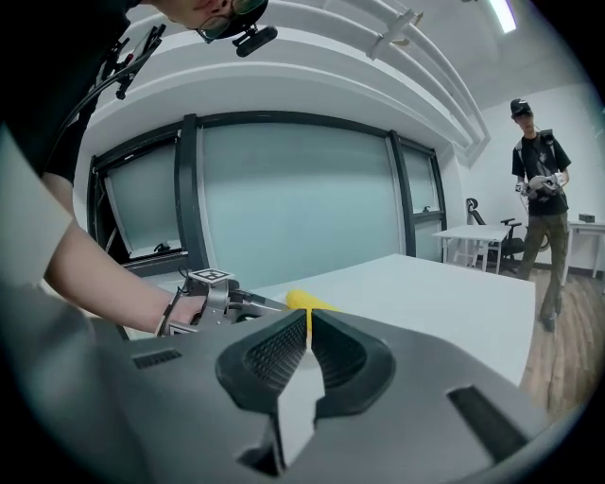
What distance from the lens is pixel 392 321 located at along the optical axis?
9.05 inches

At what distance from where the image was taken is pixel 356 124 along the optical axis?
2.919 feet

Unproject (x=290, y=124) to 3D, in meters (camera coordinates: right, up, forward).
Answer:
(-0.088, 0.778, 0.802)

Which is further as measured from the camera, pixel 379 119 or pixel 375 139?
pixel 375 139

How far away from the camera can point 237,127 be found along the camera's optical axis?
0.705m

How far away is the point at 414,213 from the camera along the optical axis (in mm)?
1103

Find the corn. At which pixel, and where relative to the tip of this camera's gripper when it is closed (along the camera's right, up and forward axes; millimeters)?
(301, 301), offset (3, -46, 117)

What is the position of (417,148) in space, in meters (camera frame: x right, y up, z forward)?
(1.192, 0.962, 1.111)

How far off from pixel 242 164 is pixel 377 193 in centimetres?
99.3

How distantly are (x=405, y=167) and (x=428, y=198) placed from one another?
0.631 m

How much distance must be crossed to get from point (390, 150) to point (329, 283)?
130.1cm

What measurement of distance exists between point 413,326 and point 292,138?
3.477 ft

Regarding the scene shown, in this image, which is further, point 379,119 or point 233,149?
point 379,119

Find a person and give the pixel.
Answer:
[540,179]

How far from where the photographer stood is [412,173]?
1169 millimetres

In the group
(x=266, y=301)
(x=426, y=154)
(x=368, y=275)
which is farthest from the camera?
(x=426, y=154)

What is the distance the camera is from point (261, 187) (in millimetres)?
783

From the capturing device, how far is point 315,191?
880 millimetres

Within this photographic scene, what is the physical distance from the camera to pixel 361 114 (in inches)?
31.29
